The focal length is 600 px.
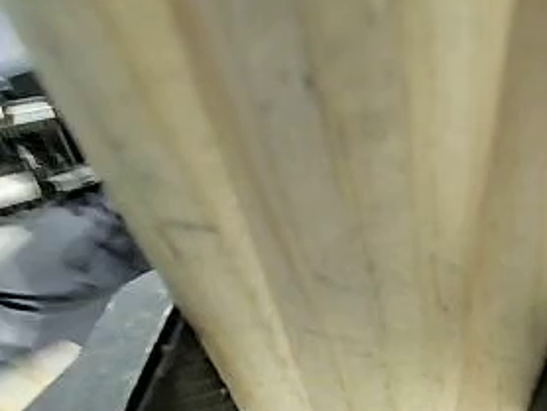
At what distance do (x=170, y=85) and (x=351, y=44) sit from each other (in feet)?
0.052

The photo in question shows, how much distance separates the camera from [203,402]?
70mm

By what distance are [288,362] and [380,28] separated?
4.2cm

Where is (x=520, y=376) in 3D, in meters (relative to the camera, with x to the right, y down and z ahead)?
(0.030, 0.021, 0.070)

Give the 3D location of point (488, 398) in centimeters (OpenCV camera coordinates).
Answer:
(2.8, 2.5, 7.3)

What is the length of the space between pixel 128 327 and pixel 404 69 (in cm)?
4.1

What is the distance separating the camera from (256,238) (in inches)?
2.31

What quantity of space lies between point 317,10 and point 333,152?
0.012 meters

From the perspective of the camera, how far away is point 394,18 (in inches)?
1.73

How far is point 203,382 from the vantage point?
71mm

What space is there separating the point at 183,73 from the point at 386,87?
0.017 m

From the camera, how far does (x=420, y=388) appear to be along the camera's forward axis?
71 millimetres

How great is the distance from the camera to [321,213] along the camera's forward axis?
5.5 cm

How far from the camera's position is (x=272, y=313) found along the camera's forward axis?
0.214 feet

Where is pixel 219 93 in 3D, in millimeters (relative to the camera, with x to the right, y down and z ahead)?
(-4, -9, 52)

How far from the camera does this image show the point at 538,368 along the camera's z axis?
6.9 cm

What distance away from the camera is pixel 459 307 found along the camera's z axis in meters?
0.061
